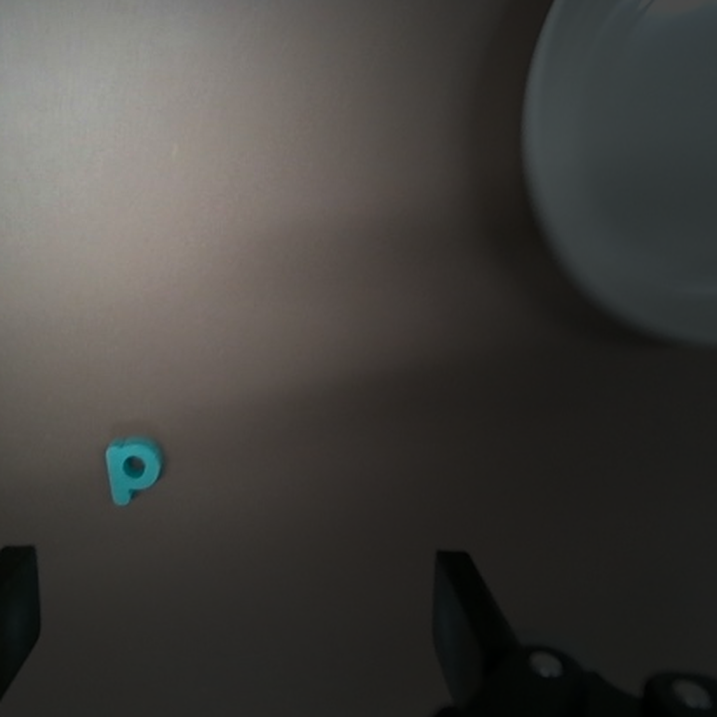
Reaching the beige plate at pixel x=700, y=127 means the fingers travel 18.7 centimeters right, 12.7 centimeters up and 13.2 centimeters forward.
